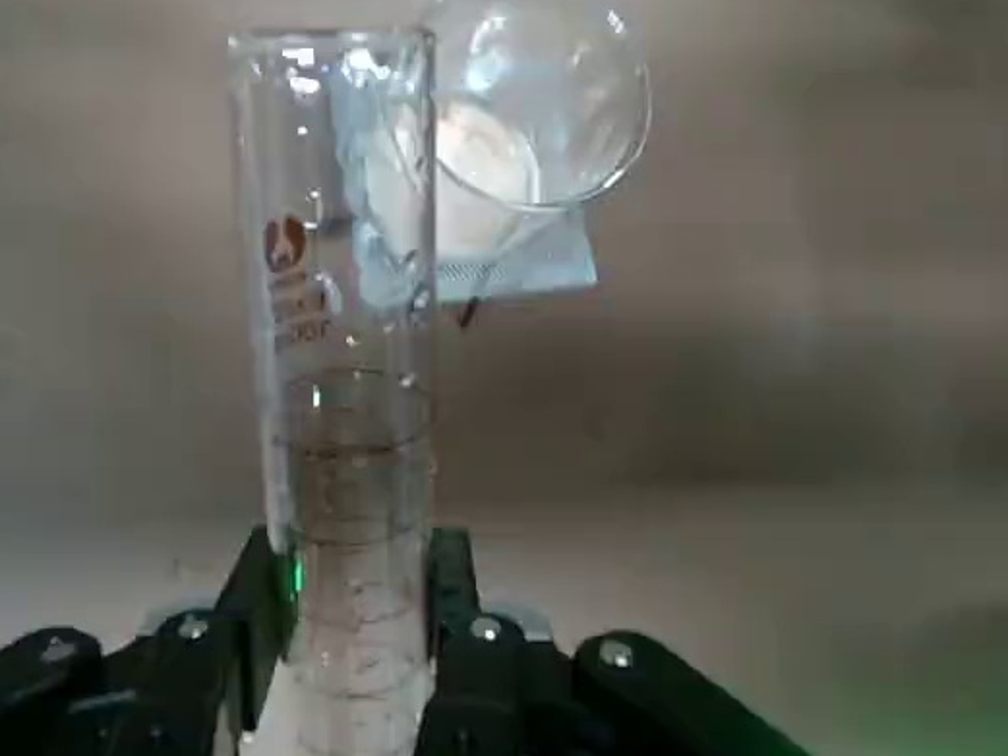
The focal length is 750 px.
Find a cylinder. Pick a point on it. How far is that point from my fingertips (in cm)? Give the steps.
Where the fingertips would meet: pixel (362, 565), depth ≈ 15.6 cm
Cylinder: pixel (331, 107), depth ≈ 11.0 cm
Ahead = object depth - fingertip depth = 11.0 - 15.6 = -4.6 cm
Right of the fingertips ≈ -0.2 cm
Down from the fingertips ≈ -8.2 cm
Total distance = √(ahead² + right² + down²) = √((-4.6)² + (-0.2)² + (-8.2)²) = 9.4 cm
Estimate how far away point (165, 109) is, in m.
0.500
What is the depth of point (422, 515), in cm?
13.6
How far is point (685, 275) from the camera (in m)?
0.545
